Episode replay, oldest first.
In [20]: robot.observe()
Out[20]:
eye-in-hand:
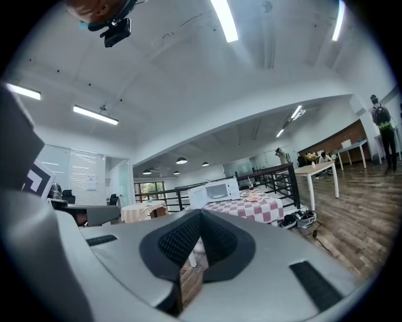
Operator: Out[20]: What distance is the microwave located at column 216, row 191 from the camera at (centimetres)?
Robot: 122
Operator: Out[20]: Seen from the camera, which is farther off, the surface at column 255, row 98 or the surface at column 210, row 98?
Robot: surface at column 210, row 98
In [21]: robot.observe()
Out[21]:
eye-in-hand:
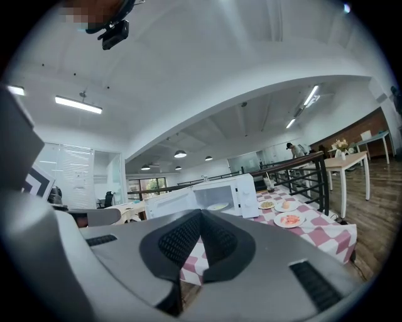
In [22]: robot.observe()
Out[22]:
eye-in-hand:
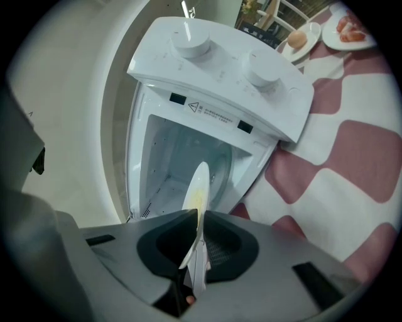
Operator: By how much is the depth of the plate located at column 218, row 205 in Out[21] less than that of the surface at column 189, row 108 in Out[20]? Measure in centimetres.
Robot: 168
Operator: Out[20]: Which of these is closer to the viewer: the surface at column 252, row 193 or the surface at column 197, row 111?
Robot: surface at column 252, row 193
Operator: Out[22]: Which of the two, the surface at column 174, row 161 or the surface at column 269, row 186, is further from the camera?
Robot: surface at column 174, row 161
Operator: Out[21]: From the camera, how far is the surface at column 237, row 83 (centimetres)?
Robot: 125
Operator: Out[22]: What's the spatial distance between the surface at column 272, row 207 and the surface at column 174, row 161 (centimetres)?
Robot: 39
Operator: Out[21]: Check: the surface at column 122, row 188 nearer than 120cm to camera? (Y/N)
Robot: N.
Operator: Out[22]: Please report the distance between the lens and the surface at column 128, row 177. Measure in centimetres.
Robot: 17
